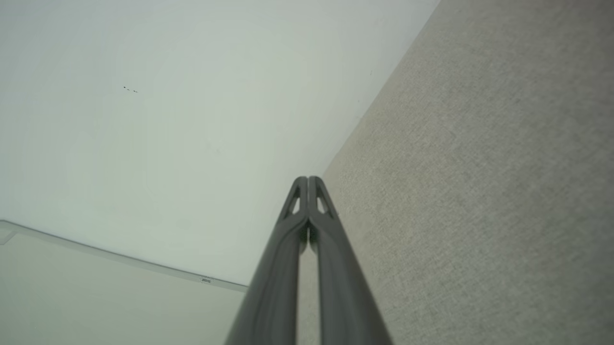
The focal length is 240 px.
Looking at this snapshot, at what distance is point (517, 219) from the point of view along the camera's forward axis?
0.447 feet

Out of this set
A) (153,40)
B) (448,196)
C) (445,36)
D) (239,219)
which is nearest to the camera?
(448,196)

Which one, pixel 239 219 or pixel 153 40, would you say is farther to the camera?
pixel 239 219

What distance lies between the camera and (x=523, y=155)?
145 millimetres

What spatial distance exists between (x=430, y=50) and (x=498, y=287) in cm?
26.8

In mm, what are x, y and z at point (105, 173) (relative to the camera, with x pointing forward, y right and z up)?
(750, -656, -12)

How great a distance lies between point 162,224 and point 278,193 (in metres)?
0.496

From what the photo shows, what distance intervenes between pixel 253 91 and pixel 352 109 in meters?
0.249

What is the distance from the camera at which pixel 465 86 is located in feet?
0.684

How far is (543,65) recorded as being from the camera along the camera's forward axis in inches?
5.94

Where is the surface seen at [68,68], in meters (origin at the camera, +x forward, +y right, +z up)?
(0.561, -0.598, 0.256)

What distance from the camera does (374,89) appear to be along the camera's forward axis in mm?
559

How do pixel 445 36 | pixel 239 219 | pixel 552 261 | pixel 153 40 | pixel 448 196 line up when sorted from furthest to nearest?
pixel 239 219
pixel 153 40
pixel 445 36
pixel 448 196
pixel 552 261

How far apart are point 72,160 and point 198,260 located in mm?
586

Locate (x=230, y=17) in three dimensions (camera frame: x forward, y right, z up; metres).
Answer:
(0.490, -0.161, 0.324)

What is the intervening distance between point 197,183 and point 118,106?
0.298 metres

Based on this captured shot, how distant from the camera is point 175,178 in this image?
75.0 cm

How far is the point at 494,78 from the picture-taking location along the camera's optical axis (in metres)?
0.183

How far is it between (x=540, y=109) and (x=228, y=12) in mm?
548

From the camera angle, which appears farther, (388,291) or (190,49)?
(190,49)

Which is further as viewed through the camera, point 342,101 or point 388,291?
point 342,101

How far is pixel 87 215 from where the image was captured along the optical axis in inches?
33.47

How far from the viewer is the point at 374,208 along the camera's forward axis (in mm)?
265
